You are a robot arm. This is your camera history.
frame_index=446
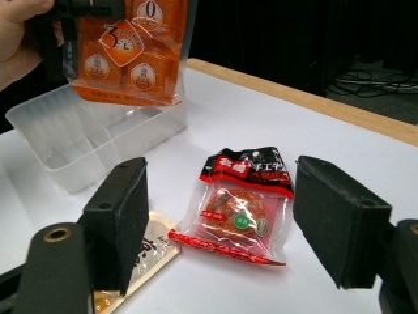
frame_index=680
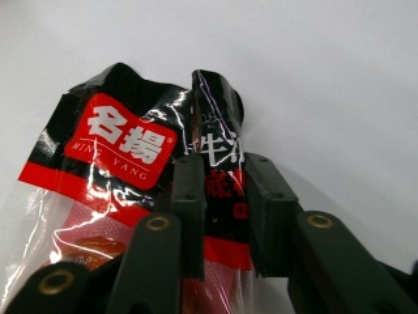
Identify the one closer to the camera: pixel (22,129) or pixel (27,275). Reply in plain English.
Comparing how far pixel (22,129) and pixel (27,275) are from the camera, the nearer is pixel (27,275).
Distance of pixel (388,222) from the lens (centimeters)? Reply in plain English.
Looking through the camera, pixel (388,222) is about 10.6 centimeters away.
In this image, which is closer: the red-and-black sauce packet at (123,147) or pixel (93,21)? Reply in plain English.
The red-and-black sauce packet at (123,147) and pixel (93,21) differ in depth, and the closer of them is the red-and-black sauce packet at (123,147).
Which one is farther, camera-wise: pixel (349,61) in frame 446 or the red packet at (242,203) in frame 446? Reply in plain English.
Comparing the red packet at (242,203) in frame 446 and pixel (349,61) in frame 446, the more distant object is pixel (349,61) in frame 446.
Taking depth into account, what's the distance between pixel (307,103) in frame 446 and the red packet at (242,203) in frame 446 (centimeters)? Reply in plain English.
The vector from pixel (307,103) in frame 446 to the red packet at (242,203) in frame 446 has a length of 28.3 centimeters.
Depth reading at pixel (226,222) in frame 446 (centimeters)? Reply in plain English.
The photo places pixel (226,222) in frame 446 at a depth of 28.4 centimeters.
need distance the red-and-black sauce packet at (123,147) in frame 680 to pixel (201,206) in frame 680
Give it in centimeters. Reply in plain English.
Pixel (201,206) in frame 680 lies at a distance from the red-and-black sauce packet at (123,147) in frame 680 of about 5.4 centimeters.
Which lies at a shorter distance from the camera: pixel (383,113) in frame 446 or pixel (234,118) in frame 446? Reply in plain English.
Of pixel (383,113) in frame 446 and pixel (234,118) in frame 446, the one in front from the camera's view is pixel (234,118) in frame 446.
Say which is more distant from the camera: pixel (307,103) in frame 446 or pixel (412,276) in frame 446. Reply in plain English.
Between pixel (412,276) in frame 446 and pixel (307,103) in frame 446, the one that lies farther from the camera is pixel (307,103) in frame 446.
